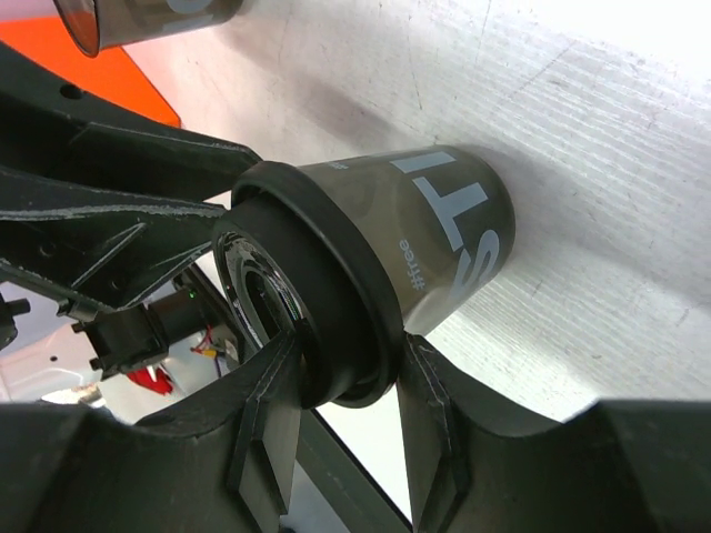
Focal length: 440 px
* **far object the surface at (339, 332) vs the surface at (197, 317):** surface at (197, 317)
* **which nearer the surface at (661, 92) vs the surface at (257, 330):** surface at (661, 92)
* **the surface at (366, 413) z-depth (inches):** 14.1
